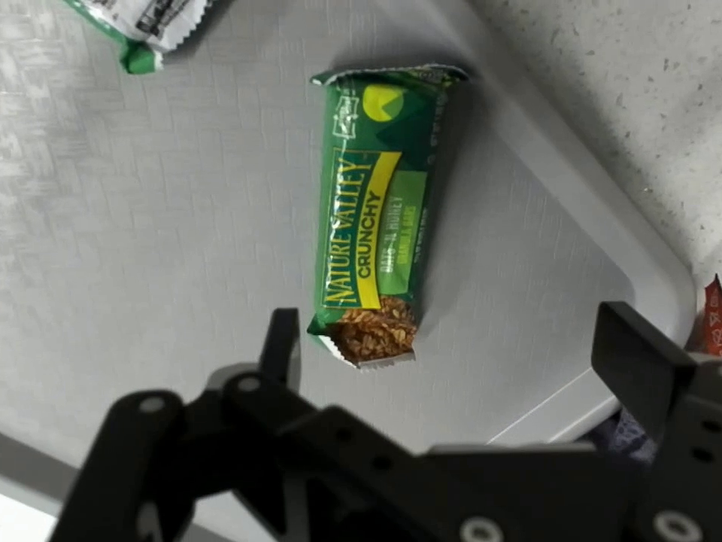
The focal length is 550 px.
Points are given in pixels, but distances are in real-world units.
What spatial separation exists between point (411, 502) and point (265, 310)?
0.183m

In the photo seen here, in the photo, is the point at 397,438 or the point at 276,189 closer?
the point at 276,189

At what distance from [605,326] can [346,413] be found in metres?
0.092

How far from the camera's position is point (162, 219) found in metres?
0.222

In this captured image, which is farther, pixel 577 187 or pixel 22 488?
pixel 22 488

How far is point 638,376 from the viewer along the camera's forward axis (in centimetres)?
13.8

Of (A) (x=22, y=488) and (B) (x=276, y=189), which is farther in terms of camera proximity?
(A) (x=22, y=488)

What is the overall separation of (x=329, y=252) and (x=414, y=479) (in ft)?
0.460

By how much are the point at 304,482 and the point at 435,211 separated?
0.160m

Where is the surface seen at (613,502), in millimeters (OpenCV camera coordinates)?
(38, 35, 84)

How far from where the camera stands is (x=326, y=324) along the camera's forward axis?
23.2 cm

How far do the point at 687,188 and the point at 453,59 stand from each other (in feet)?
0.413

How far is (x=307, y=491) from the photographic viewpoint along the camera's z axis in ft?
0.302

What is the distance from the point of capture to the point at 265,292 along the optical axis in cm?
24.5

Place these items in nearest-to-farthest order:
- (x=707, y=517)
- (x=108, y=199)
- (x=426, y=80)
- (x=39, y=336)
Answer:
(x=707, y=517) → (x=426, y=80) → (x=108, y=199) → (x=39, y=336)

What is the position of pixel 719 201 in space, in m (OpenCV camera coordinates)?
(0.160, -0.031, 0.251)

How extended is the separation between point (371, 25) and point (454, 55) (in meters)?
0.032

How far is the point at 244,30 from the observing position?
19.1cm

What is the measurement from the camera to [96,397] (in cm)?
26.4

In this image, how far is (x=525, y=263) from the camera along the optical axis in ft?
0.830

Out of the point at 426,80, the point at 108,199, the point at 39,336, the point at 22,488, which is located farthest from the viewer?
the point at 22,488

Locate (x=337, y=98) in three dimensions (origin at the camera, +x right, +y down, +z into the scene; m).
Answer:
(-0.008, -0.060, 0.189)

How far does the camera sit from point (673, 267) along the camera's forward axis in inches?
9.71
